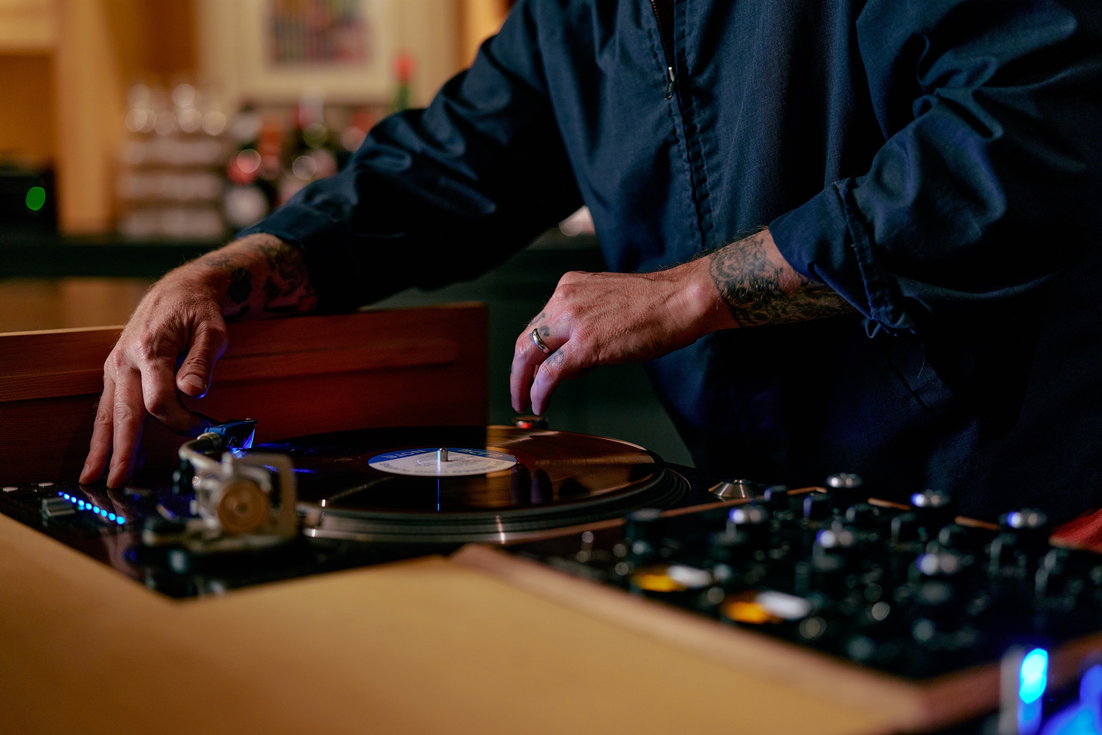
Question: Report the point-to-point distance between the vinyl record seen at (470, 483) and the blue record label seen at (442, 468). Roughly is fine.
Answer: Approx. 4 cm

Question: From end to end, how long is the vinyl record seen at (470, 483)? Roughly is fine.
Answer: Approx. 29 cm

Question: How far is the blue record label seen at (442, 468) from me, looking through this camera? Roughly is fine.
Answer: Approx. 113 cm

